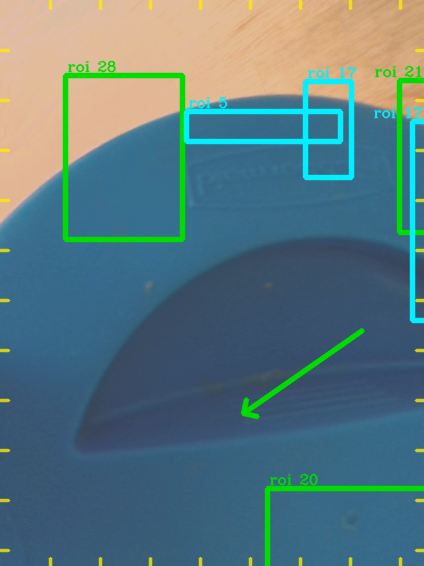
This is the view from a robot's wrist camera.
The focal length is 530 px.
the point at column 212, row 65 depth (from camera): 31.5 cm
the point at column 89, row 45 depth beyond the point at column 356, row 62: 11.0 cm
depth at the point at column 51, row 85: 40.6 cm
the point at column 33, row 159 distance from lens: 43.7 cm
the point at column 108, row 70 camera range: 36.7 cm
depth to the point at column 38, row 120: 42.2 cm
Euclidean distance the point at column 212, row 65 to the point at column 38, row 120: 17.3 cm
